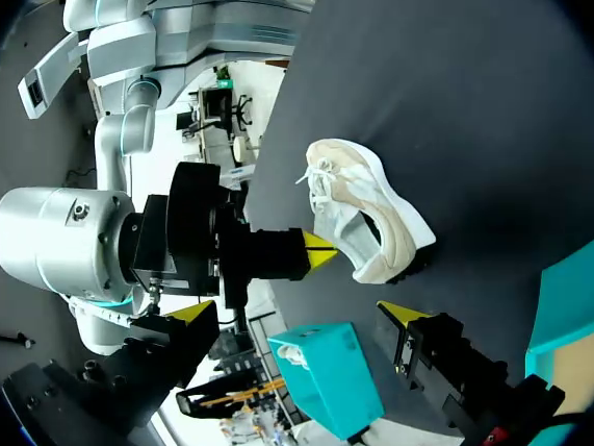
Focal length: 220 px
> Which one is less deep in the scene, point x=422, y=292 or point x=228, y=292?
It's point x=228, y=292.
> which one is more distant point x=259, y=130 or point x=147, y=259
Point x=259, y=130 is the farther one.
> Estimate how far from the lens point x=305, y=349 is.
Its depth is about 41.6 cm.
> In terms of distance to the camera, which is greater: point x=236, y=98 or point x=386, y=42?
Point x=236, y=98, I'd say.
